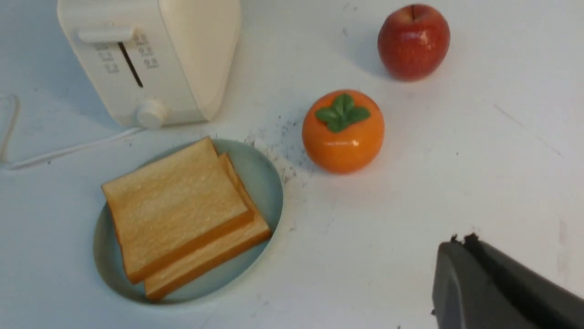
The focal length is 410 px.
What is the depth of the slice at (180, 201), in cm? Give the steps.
Physical size ≈ 11.1 cm
Edge pixels: (117, 235), (227, 176)
Apparent size = √((227 - 117)² + (235 - 176)²) = 125 px
Distance = focal length · physical size / apparent size = 410 · 11.1 / 125 = 36.4 cm
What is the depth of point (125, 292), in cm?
36.3
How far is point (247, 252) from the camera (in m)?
0.377
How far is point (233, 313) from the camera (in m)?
0.346
